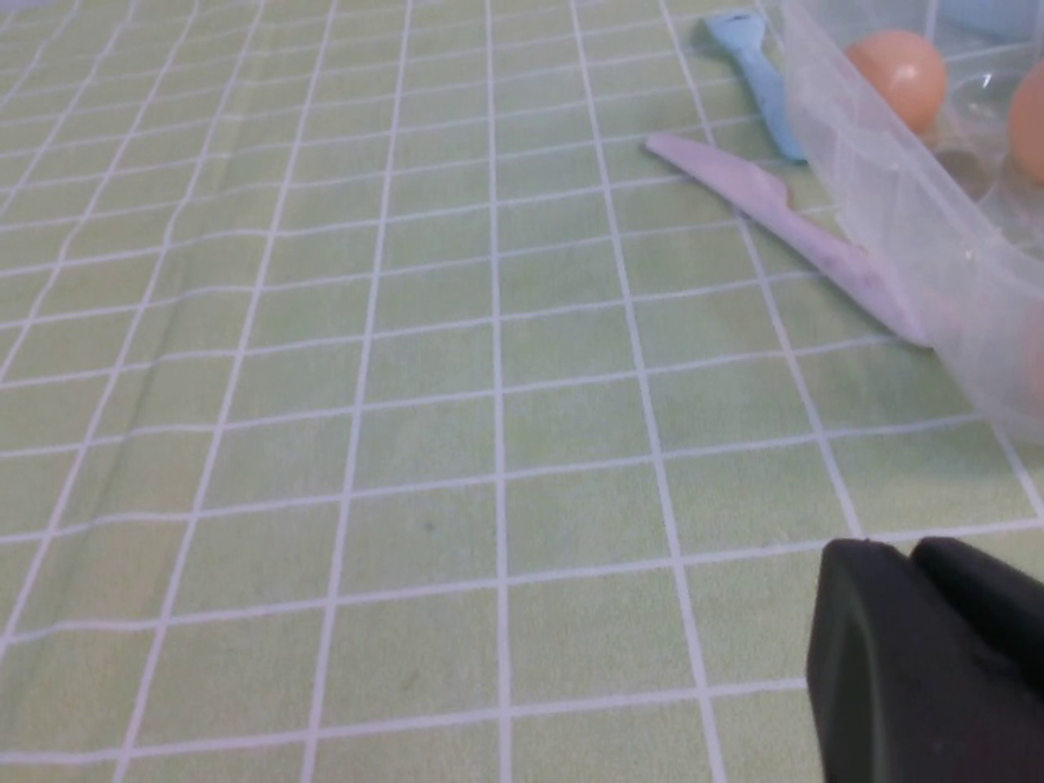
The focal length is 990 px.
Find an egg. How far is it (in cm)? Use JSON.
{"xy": [898, 61], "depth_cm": 37.0}
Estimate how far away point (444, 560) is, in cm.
28.3
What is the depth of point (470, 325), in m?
0.36
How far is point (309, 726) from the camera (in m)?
0.25
